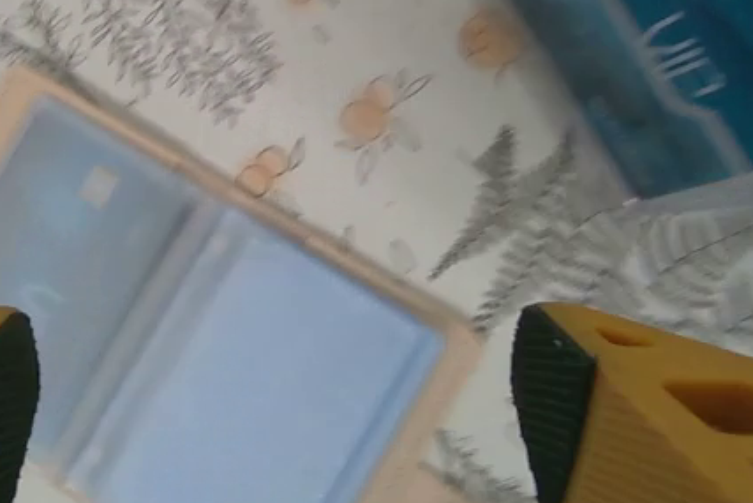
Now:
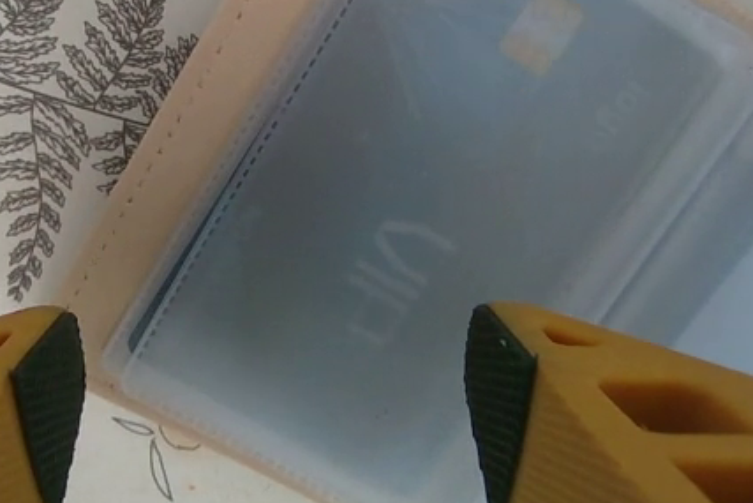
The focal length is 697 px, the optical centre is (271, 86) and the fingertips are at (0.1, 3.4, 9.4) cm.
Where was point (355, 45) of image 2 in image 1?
[8, 193]
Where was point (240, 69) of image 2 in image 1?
out of view
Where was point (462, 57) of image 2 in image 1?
[64, 198]
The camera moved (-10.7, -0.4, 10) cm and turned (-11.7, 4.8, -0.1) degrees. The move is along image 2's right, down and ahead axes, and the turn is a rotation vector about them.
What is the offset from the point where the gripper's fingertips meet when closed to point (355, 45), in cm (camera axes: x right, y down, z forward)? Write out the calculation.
Match in image 1: (8, 193)
Lens distortion: small
Without the rotation = (8, 193) rotated by (11.7, -4.8, 0.1) degrees = (-58, 50)
Parallax in x = -58 - 355 = -413 px
Pixels from centre = -58 - 271 = -329 px
Depth = (focal length * move right - pixels from centre * move ahead) / parallax = (697 * (-10.7) - (-329) * 10) / (-413) = (-7457.9 - (-3290)) / (-413) = -4167.9 / (-413) = 10.1 cm
Right of the camera = (x - centre x) * depth / focal length = (355 - 271) * 10.1 / 697 = 1.2 cm
Down from the camera = (y - centre y) * depth / focal length = (45 - 86) * 10.1 / 697 = -0.6 cm
From the fingertips = (right, down, depth) - fingertips = (1.2, -0.6, 10.1) - (0.1, 3.4, 9.4) = (1.1, -4.0, 0.7) cm
Is that point where the fingertips would close? no
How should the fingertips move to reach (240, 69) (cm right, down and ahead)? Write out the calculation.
Match in image 1: out of view, so can't triangulate
Estimated depth ≈ 10.6 cm
Right of the camera = (x - centre x) * depth / focal length = (240 - 271) * 10.6 / 697 = -0.5 cm
Down from the camera = (y - centre y) * depth / focal length = (69 - 86) * 10.6 / 697 = -0.3 cm
From the fingertips = (right, down, depth) - fingertips = (-0.5, -0.3, 10.6) - (0.1, 3.4, 9.4) = (-0.6, -3.7, 1.2) cm
Is that point where the fingertips would close? no
